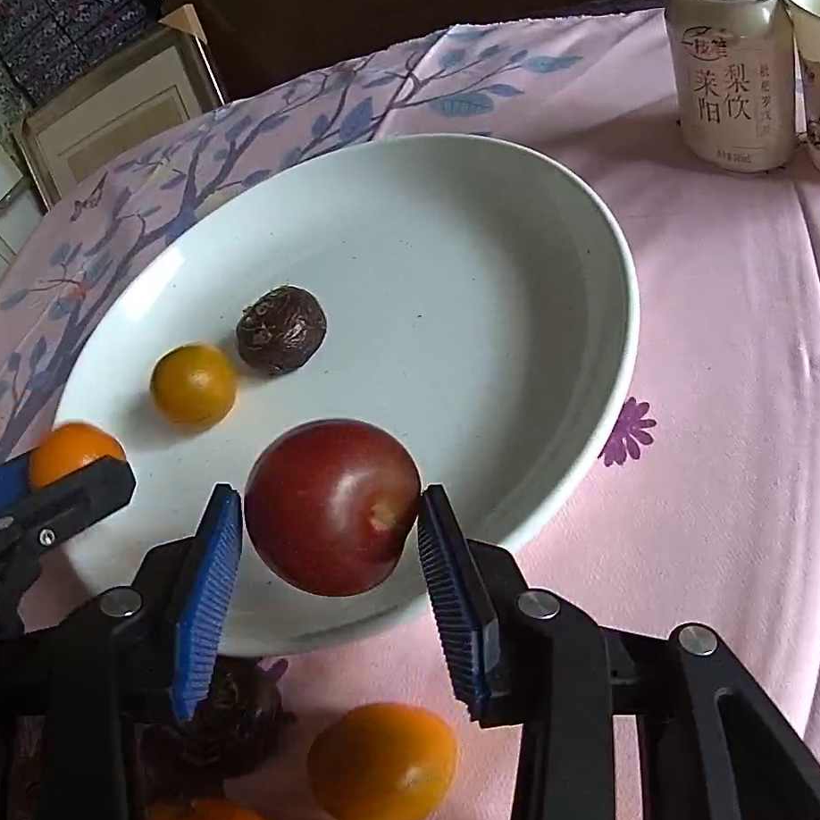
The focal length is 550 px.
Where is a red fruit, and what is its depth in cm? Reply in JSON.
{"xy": [333, 492], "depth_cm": 11.2}
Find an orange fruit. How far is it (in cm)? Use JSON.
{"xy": [382, 766], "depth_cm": 10.3}
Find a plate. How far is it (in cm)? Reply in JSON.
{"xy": [472, 282], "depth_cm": 22.5}
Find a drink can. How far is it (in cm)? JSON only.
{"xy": [730, 29], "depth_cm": 15.0}
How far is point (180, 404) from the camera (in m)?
0.218
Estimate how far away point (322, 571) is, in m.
0.112
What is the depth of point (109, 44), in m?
1.148
